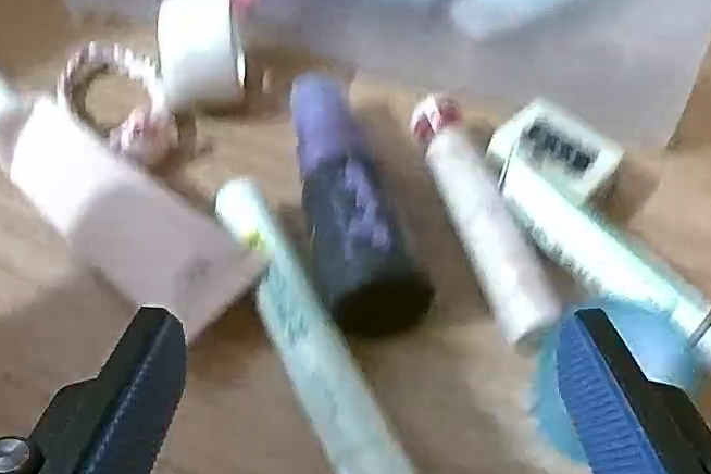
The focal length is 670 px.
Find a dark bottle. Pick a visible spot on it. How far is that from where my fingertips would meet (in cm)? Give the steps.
Where the fingertips would meet: at (372, 339), depth ≈ 12.9 cm
Dark bottle: at (370, 278), depth ≈ 15.2 cm
Forward = object depth - fingertip depth = 15.2 - 12.9 = 2.3 cm
Right of the fingertips ≈ 0.0 cm
Down from the fingertips ≈ -0.8 cm
Total distance = √(forward² + right² + down²) = √(2.3² + 0.0² + (-0.8)²) = 2.4 cm
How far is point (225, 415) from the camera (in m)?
0.15
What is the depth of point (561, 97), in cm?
20.9
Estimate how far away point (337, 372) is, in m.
0.15
